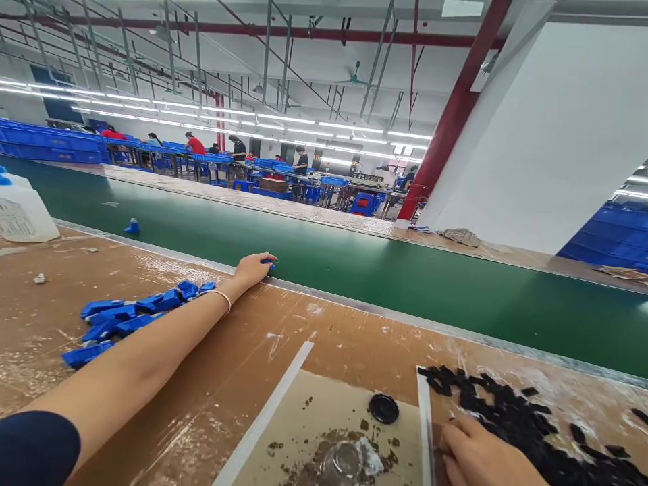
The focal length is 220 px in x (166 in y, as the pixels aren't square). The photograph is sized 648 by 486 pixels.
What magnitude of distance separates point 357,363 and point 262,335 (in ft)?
0.51

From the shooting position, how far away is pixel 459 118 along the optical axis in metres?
1.55

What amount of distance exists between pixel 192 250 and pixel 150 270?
0.968ft

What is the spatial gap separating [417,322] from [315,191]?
5.55m

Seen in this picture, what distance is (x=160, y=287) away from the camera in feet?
1.46

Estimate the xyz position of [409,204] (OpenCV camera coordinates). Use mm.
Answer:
(768, -454, 1892)

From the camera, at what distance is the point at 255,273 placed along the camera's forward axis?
1.461 feet

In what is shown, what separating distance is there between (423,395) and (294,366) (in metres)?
0.18

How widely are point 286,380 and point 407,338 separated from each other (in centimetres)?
21.8

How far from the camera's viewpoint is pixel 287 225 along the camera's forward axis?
1000 millimetres

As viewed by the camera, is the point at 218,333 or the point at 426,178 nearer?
the point at 218,333

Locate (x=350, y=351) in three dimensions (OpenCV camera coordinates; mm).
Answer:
(42, 227, 331)

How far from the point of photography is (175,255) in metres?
0.58

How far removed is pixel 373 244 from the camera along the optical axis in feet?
3.63

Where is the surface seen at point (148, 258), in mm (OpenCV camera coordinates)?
(-424, 49, 552)

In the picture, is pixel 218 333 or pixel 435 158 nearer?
pixel 218 333

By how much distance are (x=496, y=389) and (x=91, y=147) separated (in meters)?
3.04

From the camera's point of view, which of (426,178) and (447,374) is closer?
(447,374)

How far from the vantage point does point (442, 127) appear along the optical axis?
1.51 meters

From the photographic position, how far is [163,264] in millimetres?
531

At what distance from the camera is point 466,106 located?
1.57 metres
